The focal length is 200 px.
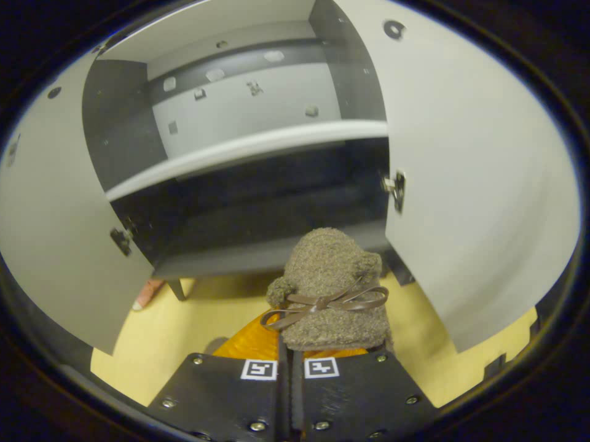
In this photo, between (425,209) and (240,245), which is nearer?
(425,209)

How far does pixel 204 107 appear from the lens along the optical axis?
395mm

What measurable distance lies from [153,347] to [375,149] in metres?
0.602

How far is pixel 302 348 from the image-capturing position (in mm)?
82

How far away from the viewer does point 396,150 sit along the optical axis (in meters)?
0.221

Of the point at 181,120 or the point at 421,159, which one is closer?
the point at 421,159

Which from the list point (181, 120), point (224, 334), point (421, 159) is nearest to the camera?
point (421, 159)

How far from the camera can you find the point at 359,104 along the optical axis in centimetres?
31.4

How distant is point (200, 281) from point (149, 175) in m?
0.298

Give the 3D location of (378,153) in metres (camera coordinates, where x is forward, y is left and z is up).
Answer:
(0.285, -0.137, 0.124)

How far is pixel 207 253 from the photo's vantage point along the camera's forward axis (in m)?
0.325

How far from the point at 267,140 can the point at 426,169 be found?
0.187 metres

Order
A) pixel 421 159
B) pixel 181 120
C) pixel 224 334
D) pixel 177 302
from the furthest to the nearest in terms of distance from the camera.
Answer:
pixel 181 120
pixel 177 302
pixel 224 334
pixel 421 159

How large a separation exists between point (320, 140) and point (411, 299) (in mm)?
341

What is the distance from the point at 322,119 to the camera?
1.473ft

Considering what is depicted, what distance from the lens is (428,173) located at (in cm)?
17.2

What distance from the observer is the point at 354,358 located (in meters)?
0.062

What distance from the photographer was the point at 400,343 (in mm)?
228

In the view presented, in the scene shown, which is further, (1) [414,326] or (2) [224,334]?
(2) [224,334]

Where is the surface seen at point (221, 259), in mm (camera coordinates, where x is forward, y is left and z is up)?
(307, 122, -73)

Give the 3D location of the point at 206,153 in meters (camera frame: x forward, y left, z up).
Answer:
(0.230, 0.116, 0.103)

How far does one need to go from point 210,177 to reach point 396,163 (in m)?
0.430

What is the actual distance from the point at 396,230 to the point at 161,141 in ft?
2.005
